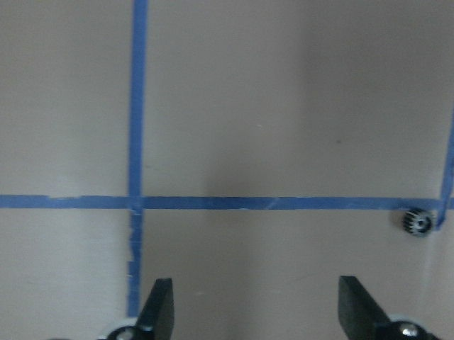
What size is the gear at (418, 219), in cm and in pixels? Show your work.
Real size ≈ 2.3 cm
Opposite edges: (418, 208), (418, 236)
Apparent size = 236 - 208 = 28 px
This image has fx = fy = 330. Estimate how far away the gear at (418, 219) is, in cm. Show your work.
Depth = focal length · real size / apparent size = 330 · 2.3 / 28 = 27.1 cm
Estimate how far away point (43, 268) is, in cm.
25.0
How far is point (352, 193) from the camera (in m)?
0.258
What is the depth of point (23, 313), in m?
0.256
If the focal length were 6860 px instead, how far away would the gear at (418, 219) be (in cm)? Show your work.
Depth = focal length · real size / apparent size = 6860 · 2.3 / 28 = 563.5 cm
